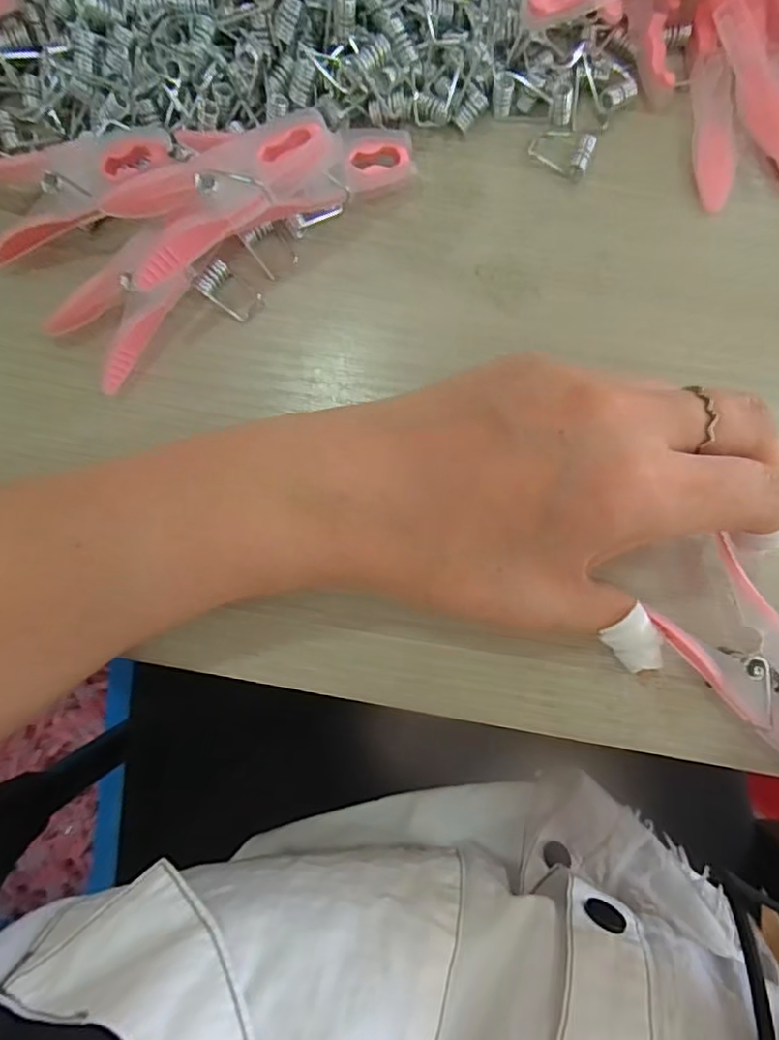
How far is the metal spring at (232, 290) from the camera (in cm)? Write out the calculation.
Endpoints: (202, 269), (254, 315)
Real span ~ 2.6 cm
Span in pixels = sqrt((254 - 202)**2 + (315 - 269)**2) = 69 px
Focal length ~ 590 px
Depth = focal length * real span / span in pixels = 590 * 2.6 / 69 = 22.2 cm
